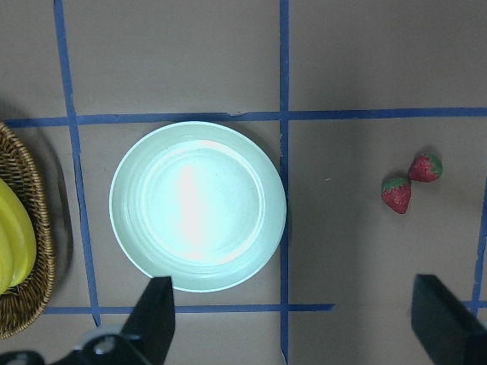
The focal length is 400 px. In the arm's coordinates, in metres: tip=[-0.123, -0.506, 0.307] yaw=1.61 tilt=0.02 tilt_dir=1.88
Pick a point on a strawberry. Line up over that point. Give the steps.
Strawberry: pixel (396, 192)
Spot straight below the gripper: (276, 173)
Gap right in the picture ~ 0.131 m
Gap up in the picture ~ -0.023 m
Picture right, in the arm's axes = (cos(yaw), sin(yaw)) = (cos(1.61), sin(1.61)) = (-0.039, 0.999)
Picture up, in the arm's axes = (-sin(yaw), cos(yaw)) = (-0.999, -0.039)
Move = gap right * picture right + gap up * picture up = 0.131 * (-0.039, 0.999) + (-0.023) * (-0.999, -0.039) = (0.018, 0.132) m
Target = tip + move = (-0.123, -0.506) + (0.018, 0.132) = (-0.105, -0.374) m
Length of the move = sqrt(0.018**2 + 0.132**2) = 0.133 m
Lined up before moving (within 0.02 m)? 0.133 >= 0.02, so no
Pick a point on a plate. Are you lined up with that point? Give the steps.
Plate: pixel (199, 208)
Spot straight below the gripper: (276, 173)
Gap right in the picture ~ -0.091 m
Gap up in the picture ~ -0.042 m
Picture right, in the arm's axes = (cos(yaw), sin(yaw)) = (cos(1.61), sin(1.61)) = (-0.039, 0.999)
Picture up, in the arm's axes = (-sin(yaw), cos(yaw)) = (-0.999, -0.039)
Move = gap right * picture right + gap up * picture up = -0.091 * (-0.039, 0.999) + (-0.042) * (-0.999, -0.039) = (0.046, -0.089) m
Target = tip + move = (-0.123, -0.506) + (0.046, -0.089) = (-0.077, -0.595) m
Length of the move = sqrt(0.046**2 + (-0.089)**2) = 0.100 m
Lined up (within 0.02 m)? 0.100 >= 0.02, so no
